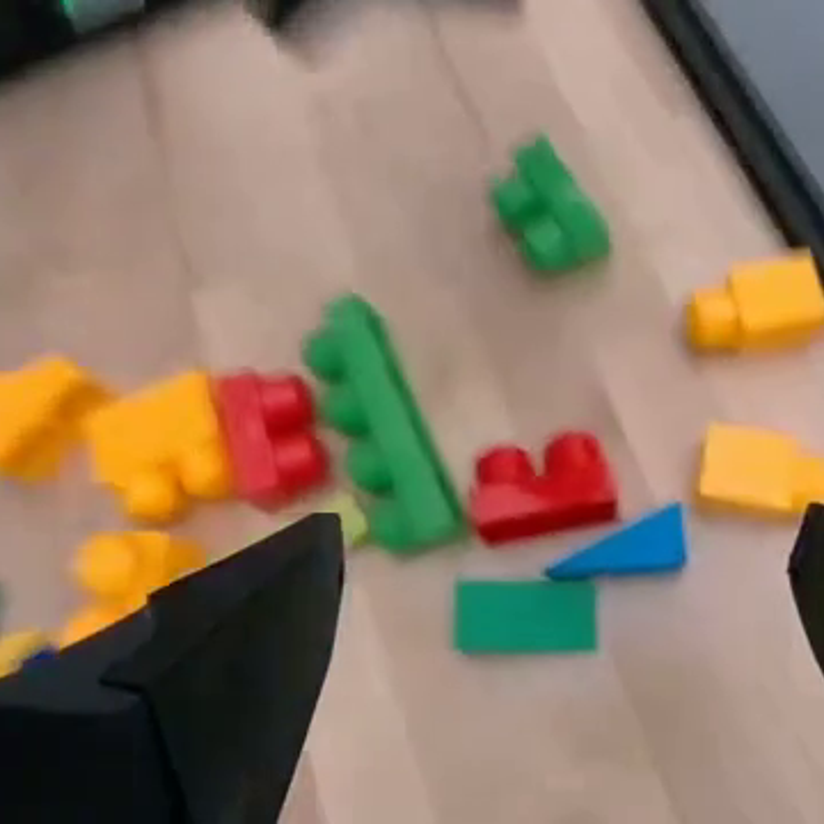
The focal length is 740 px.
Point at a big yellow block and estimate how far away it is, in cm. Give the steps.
Pixel: (765, 479)
Endpoints: (765, 514), (776, 432)
Size in the image = √((776 − 765)² + (514 − 432)²) = 83 px
Real size ≈ 3.6 cm
Distance from the camera = focal length × real size ÷ size in the image = 740 × 3.6 ÷ 83 = 32.1 cm
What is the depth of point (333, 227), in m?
0.42
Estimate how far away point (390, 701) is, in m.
0.33
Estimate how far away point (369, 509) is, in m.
0.35
